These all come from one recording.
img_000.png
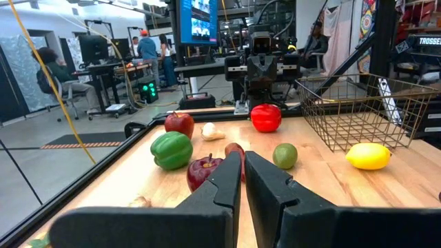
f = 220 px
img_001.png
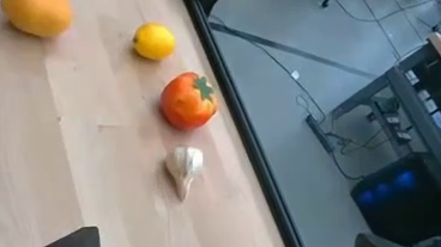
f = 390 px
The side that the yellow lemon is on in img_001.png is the left.
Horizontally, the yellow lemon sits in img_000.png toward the right.
